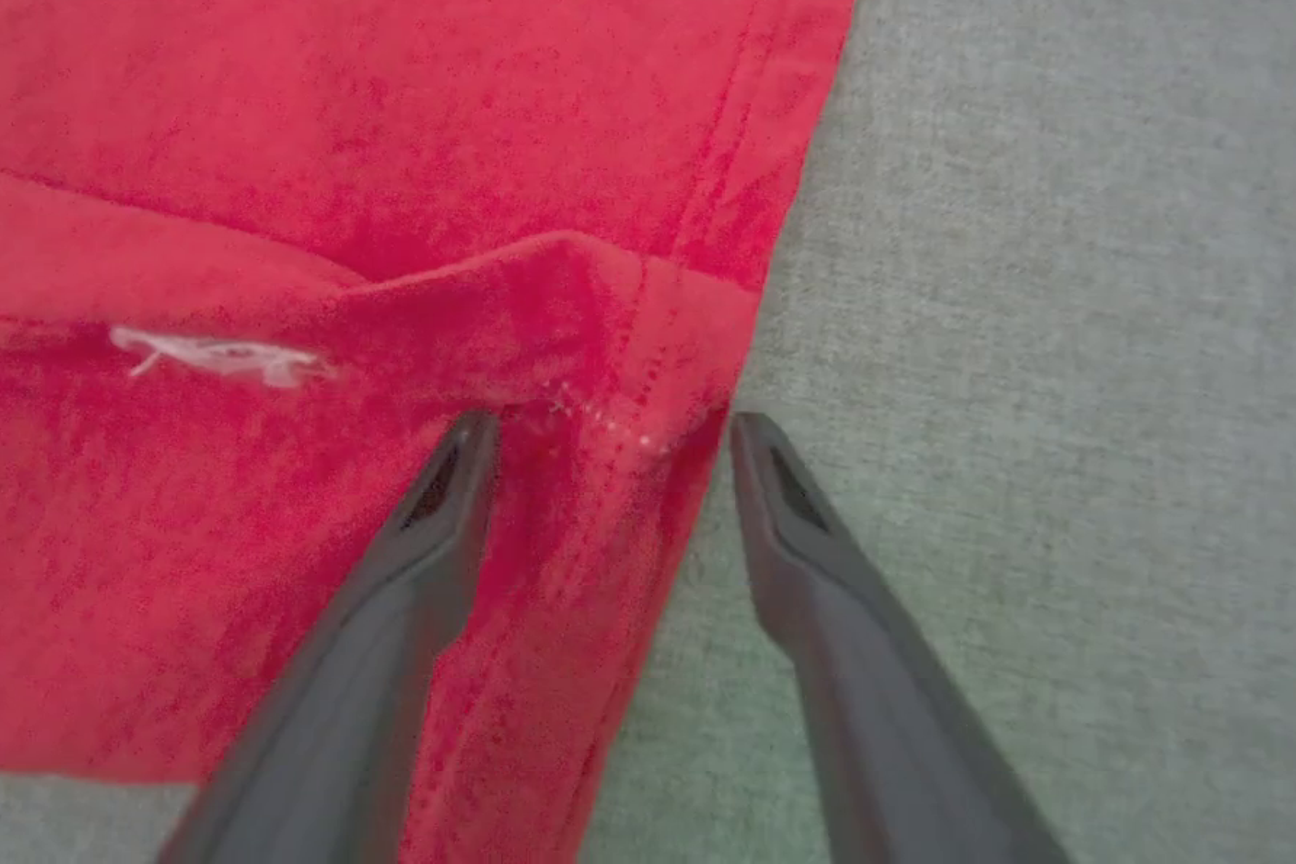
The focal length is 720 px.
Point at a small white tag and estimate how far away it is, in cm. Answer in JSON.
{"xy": [221, 356], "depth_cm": 11.1}
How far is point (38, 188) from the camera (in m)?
0.120
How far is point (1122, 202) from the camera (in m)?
0.128
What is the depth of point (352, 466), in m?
0.110
